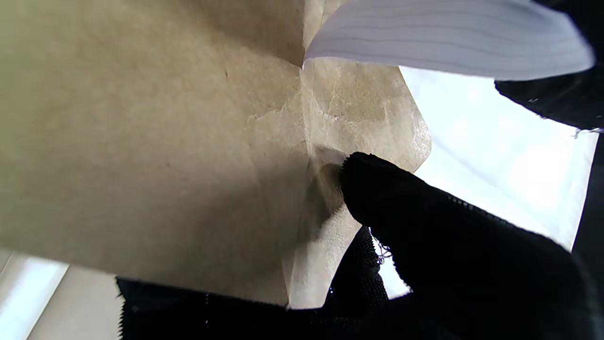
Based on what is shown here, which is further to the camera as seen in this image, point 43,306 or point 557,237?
point 557,237

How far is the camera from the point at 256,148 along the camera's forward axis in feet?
0.26

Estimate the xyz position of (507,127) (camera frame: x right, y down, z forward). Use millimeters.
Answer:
(584, -118, 710)

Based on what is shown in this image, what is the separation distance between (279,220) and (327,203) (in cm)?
2.3

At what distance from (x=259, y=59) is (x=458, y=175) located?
2.221 ft

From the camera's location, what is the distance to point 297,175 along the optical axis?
8.9 cm

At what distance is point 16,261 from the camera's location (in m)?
0.39

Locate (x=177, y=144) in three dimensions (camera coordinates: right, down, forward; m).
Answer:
(-0.031, -0.007, 0.066)

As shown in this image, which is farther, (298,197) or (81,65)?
(298,197)

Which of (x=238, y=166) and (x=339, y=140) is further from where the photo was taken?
(x=339, y=140)

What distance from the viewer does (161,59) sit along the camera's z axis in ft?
0.21

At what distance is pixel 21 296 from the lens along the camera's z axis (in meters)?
0.39

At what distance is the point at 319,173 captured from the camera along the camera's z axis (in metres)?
0.10

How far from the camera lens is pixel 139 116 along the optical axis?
0.201ft

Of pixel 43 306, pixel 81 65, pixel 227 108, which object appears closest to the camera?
pixel 81 65

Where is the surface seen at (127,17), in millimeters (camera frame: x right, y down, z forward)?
(-40, -36, 60)

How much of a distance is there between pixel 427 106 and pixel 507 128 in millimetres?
275

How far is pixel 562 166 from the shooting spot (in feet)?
2.47

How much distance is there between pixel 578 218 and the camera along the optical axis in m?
0.74

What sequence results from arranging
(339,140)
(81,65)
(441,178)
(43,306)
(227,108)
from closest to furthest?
(81,65) → (227,108) → (339,140) → (43,306) → (441,178)

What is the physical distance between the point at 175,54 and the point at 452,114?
2.416 ft

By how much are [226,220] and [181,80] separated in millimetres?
39

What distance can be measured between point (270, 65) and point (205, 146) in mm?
34
